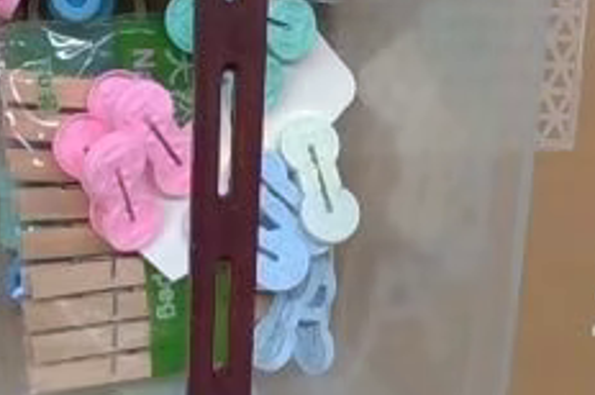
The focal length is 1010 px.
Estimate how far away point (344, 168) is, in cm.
44.0
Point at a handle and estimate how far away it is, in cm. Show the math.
Location: (216, 183)
Edge pixels: (191, 172), (261, 175)
Size in pixels = √((261 - 191)² + (175 - 172)²) = 70 px
Actual size ≈ 1.8 cm
Distance from the camera = focal length · actual size / size in pixels = 1010 · 1.8 / 70 = 26.0 cm
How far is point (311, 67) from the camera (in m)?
0.409
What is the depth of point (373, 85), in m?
0.432
